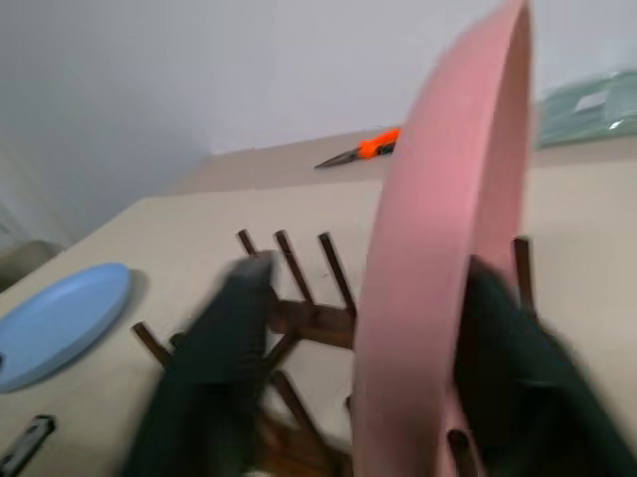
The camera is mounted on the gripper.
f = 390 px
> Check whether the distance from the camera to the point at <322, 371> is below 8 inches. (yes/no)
no
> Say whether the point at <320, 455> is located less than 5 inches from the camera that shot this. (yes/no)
no
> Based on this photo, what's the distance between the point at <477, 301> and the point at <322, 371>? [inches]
8.8
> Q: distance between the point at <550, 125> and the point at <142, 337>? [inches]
18.8
